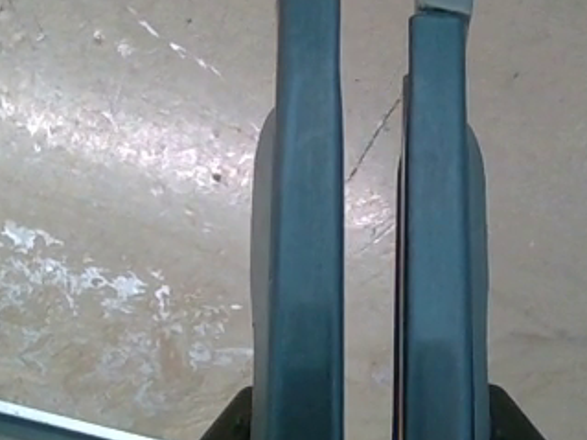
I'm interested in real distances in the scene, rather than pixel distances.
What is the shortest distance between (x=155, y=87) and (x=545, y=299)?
0.14 metres

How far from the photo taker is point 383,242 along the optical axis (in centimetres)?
23.7

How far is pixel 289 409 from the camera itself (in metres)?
0.07

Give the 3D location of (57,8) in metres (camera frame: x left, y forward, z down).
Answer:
(0.069, 0.215, -0.062)

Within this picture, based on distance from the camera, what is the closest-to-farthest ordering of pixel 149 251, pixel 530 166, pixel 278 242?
pixel 278 242 < pixel 530 166 < pixel 149 251

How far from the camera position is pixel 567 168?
218 mm

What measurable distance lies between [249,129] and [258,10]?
3.7cm

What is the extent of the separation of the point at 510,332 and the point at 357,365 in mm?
55

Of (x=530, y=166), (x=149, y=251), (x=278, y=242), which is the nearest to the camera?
(x=278, y=242)

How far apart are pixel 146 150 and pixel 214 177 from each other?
2.3cm

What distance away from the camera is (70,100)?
228mm

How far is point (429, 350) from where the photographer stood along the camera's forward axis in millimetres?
73

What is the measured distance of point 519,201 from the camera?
0.23 metres

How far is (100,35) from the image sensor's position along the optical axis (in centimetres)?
21.8

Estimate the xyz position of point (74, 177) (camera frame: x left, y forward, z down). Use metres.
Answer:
(0.070, 0.240, -0.014)

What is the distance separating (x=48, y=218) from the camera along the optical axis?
9.77 inches

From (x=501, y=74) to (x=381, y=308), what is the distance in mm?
90

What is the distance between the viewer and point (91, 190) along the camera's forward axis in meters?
0.24

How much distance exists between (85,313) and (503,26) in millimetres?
172

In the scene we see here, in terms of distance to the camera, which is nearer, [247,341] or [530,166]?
[530,166]

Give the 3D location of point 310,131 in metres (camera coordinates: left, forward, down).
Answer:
(-0.002, 0.076, -0.009)

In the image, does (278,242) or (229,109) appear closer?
(278,242)

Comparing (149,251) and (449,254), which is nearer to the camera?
(449,254)
